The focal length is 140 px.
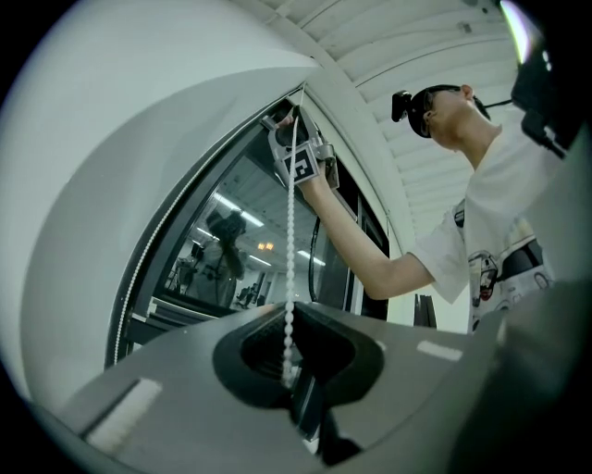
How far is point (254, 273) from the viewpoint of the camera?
40.4 cm

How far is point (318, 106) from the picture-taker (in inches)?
33.18

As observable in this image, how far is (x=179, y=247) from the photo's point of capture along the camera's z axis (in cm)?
26.0

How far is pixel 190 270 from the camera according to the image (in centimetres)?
27.8

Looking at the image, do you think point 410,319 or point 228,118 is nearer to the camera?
point 228,118

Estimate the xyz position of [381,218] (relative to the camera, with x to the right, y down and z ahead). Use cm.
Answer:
(96.4, -18.0, 139.8)

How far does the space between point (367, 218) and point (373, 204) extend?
25.7 cm

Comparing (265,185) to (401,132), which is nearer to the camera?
(265,185)

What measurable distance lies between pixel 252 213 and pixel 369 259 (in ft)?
1.175

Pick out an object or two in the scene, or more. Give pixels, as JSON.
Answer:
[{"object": "bead chain", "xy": [291, 232]}]

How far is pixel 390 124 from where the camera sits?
985mm

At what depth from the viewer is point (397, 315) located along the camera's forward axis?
4.595 ft

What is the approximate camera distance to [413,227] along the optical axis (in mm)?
2070

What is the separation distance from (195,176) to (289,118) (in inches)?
9.94

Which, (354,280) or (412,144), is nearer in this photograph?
(354,280)

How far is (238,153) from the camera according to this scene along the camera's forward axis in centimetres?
40.6

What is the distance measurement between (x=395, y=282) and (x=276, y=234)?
15.00 inches

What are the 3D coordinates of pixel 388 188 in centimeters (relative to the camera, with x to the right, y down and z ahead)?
(110.1, -54.6, 140.6)
